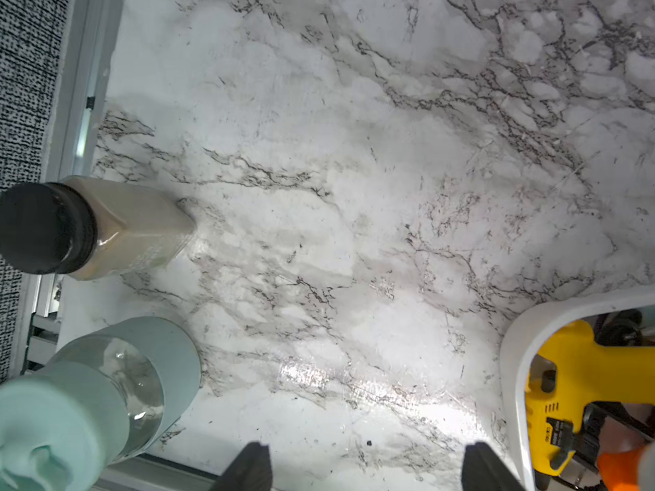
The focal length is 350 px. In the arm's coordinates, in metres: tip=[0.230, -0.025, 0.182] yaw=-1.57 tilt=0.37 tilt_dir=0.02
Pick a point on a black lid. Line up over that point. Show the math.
Black lid: pixel (42, 214)
Where the gripper would land: (363, 307)
Error right in the image: about -0.151 m
Error up in the image: about 0.065 m
Image right, in the arm's axes = (cos(yaw), sin(yaw)) = (cos(-1.57), sin(-1.57)) = (0.001, -1.000)
Image up, in the arm's axes = (-sin(yaw), cos(yaw)) = (1.000, 0.001)
Move = error right * image right + error up * image up = -0.151 * (0.001, -1.000) + 0.065 * (1.000, 0.001) = (0.065, 0.151) m
Target = tip + move = (0.230, -0.025) + (0.065, 0.151) = (0.295, 0.126) m
Distance to move = sqrt(0.065^2 + 0.151^2) = 0.164 m
Lined up before moving (within 0.02 m)? 0.164 >= 0.02, so no
